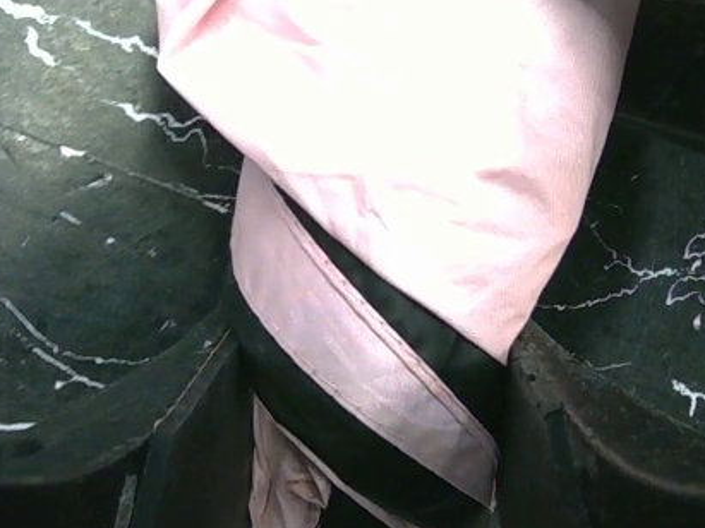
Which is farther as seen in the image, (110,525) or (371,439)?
(371,439)

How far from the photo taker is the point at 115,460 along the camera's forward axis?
2.81 inches

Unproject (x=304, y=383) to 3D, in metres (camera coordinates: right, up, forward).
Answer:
(-0.007, -0.018, 0.115)

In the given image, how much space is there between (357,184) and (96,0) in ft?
0.244

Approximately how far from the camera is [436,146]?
10.3 centimetres

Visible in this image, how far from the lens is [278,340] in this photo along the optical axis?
4.53 inches

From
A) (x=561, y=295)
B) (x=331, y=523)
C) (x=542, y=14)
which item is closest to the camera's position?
(x=542, y=14)

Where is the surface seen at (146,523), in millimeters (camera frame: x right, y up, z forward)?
(-20, -25, 74)

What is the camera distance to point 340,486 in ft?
0.406

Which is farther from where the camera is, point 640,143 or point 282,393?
point 640,143

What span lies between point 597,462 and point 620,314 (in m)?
0.125

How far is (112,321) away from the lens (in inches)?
5.85

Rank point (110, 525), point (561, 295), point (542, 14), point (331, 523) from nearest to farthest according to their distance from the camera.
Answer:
1. point (110, 525)
2. point (542, 14)
3. point (331, 523)
4. point (561, 295)

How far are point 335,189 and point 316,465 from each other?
0.052m

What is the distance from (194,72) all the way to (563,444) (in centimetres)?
6.8

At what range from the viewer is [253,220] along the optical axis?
11.5 cm

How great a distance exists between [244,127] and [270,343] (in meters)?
0.034

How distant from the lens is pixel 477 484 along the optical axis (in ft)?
0.402

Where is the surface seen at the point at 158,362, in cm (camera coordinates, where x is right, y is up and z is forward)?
(-2.8, -1.4, 10.9)

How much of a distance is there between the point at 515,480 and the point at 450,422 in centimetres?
1.3

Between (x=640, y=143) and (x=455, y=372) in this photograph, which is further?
(x=640, y=143)

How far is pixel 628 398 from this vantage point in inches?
3.70

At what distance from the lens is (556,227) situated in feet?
0.368
